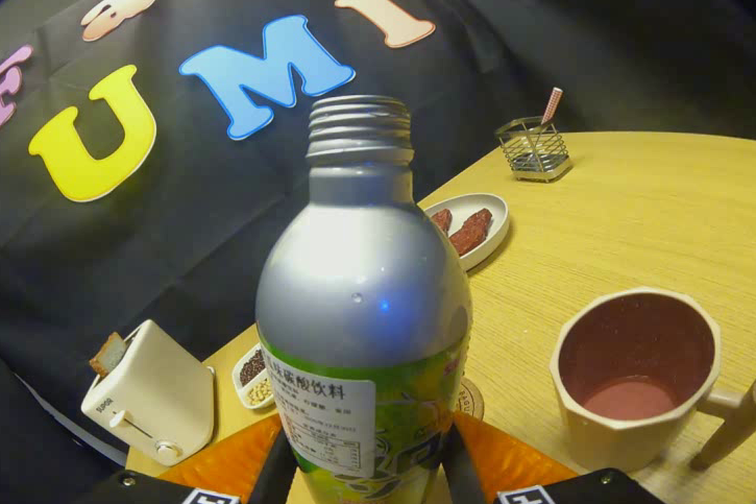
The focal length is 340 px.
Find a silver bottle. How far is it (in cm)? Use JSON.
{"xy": [362, 289], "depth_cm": 7.6}
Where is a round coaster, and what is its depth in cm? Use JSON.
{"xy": [468, 396], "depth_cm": 24.7}
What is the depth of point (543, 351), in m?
0.252
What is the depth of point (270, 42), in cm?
56.3
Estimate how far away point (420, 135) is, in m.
0.744
